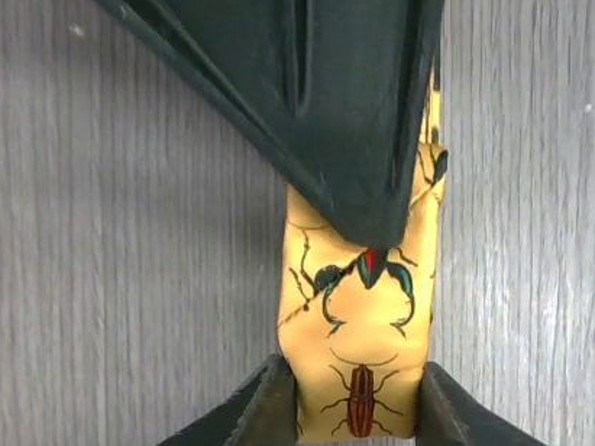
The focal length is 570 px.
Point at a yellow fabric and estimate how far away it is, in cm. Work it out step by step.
Location: (355, 343)
Edge pixels: (284, 258), (435, 271)
Size in pixels = sqrt((435 - 284)**2 + (271 - 258)**2) = 152 px
Real size ~ 3.5 cm
Distance from the camera = focal length * real size / size in pixels = 570 * 3.5 / 152 = 13.1 cm
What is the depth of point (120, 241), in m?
0.173
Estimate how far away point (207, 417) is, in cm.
10.2
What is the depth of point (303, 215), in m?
0.125
